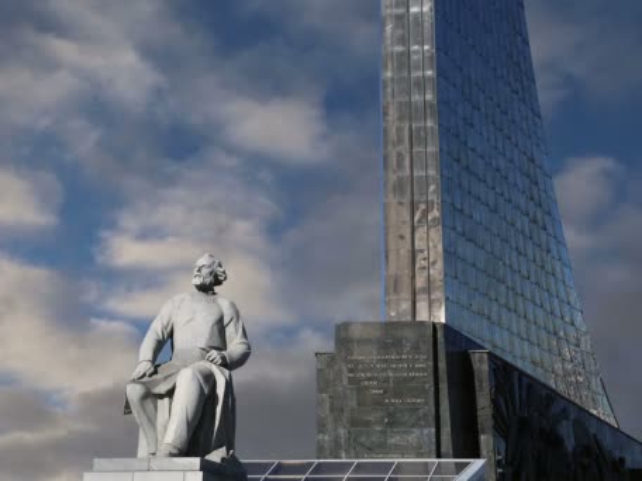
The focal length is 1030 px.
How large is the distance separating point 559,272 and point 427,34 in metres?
15.5

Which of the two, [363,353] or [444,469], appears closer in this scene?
[444,469]

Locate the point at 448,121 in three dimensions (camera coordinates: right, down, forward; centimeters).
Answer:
(488, -456, 3965)

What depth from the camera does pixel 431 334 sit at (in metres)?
28.4

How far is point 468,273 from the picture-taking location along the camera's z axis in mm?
38971

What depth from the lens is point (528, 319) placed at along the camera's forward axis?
43.8 m

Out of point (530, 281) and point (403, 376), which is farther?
point (530, 281)

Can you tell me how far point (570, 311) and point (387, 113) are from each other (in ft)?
54.2

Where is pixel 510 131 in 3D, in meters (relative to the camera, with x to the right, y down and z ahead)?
(8.61, -4.96, 47.15)

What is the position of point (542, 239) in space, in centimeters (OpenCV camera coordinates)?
(1031, -3, 4824)

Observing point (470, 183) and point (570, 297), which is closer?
point (470, 183)

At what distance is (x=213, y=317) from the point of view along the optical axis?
12.3 meters

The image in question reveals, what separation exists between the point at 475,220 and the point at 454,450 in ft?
48.8

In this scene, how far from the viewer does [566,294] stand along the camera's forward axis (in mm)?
49762

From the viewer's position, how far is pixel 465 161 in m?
40.4

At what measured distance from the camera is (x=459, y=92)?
136ft

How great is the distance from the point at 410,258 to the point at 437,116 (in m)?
5.73

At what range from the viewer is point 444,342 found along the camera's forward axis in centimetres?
2850

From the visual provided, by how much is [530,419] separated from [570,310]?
1960 cm

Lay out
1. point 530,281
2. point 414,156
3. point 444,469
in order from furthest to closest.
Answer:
point 530,281, point 414,156, point 444,469

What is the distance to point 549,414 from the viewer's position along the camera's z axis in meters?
32.9

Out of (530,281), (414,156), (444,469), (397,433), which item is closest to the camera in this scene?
(444,469)

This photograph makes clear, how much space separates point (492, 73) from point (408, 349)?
21.4 meters
